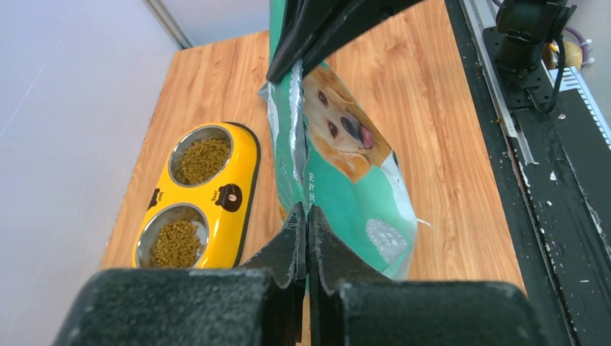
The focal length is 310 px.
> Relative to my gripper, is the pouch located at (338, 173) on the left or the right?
Right.
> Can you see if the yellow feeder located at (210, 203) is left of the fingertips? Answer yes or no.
Yes.
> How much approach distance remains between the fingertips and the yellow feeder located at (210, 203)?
21.6 cm.
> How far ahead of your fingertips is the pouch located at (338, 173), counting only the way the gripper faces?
6.6 cm.
